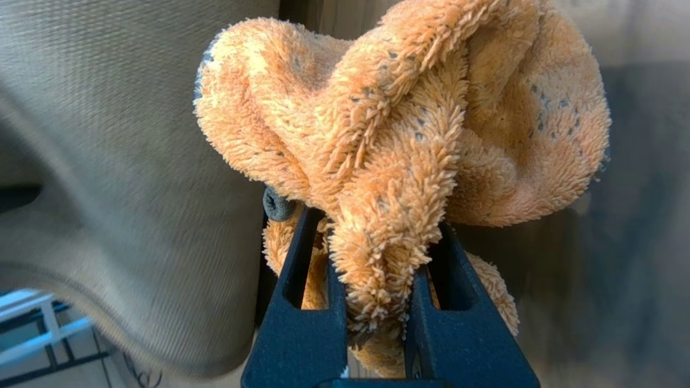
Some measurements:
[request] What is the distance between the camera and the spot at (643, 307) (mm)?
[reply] 146
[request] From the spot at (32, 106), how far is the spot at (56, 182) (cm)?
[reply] 9.1
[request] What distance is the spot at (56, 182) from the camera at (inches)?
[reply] 10.6
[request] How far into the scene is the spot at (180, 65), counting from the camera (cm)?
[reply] 18.0
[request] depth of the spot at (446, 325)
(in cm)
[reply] 7.6
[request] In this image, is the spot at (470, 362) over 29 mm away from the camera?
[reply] yes
